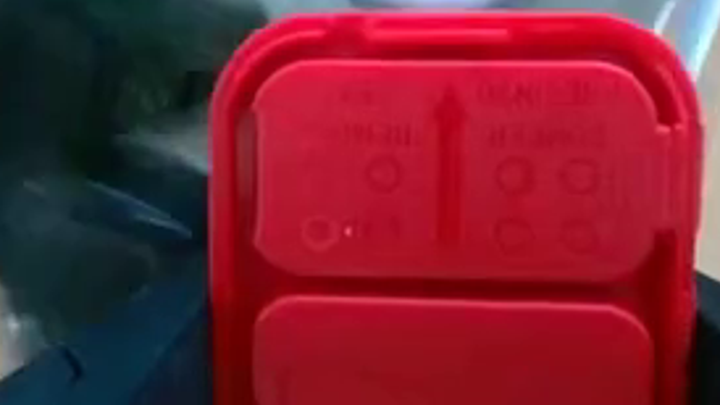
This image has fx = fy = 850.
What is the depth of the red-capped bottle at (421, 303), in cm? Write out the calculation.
Physical span ≈ 4.6 cm
Opposite edges: (212, 301), (695, 307)
Span in pixels = √((695 − 212)² + (307 − 301)²) = 483 px
Distance from the camera = focal length × physical span ÷ span in pixels = 850 × 4.6 ÷ 483 = 8.1 cm
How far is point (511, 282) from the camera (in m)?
0.078
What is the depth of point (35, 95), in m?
0.164
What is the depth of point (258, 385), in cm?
8.1
